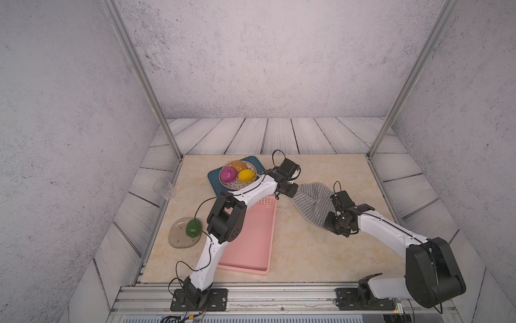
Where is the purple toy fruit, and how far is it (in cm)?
(228, 174), 105.7 cm
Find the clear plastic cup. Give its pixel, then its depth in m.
(164, 186), 1.048 m
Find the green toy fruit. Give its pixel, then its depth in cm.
(193, 228), 87.3 cm
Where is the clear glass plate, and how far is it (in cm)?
(178, 237), 89.5 cm
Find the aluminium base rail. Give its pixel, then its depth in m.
(221, 298), 0.746 m
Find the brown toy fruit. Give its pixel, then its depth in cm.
(239, 165), 111.5 cm
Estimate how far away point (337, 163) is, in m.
1.198
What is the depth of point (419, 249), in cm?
43.8
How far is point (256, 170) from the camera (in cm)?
111.2
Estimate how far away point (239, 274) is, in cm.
80.4
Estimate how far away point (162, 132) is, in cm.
110.0
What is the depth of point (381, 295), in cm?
60.1
